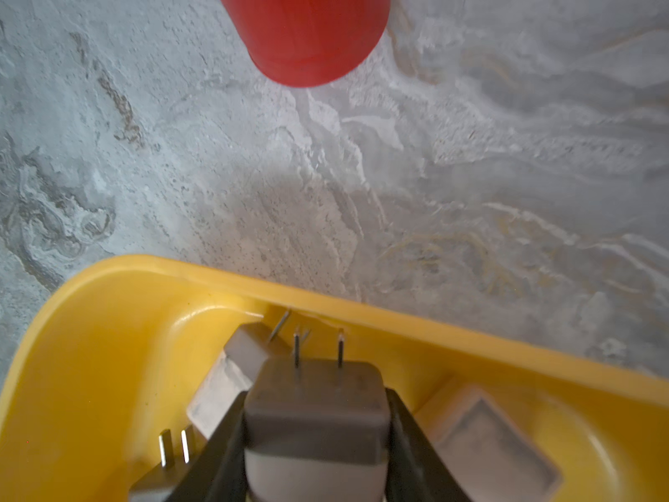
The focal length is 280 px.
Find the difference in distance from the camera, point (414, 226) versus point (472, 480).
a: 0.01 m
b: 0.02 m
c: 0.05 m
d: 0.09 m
c
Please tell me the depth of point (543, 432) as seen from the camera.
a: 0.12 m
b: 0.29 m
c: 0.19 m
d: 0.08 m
a
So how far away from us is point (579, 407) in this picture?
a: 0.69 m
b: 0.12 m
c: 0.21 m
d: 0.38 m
b
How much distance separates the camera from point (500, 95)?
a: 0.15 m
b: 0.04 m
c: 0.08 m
a
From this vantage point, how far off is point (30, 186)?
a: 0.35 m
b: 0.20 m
b
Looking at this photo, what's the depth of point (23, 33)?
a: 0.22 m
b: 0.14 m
a
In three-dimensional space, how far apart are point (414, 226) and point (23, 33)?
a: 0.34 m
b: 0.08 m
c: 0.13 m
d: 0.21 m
a
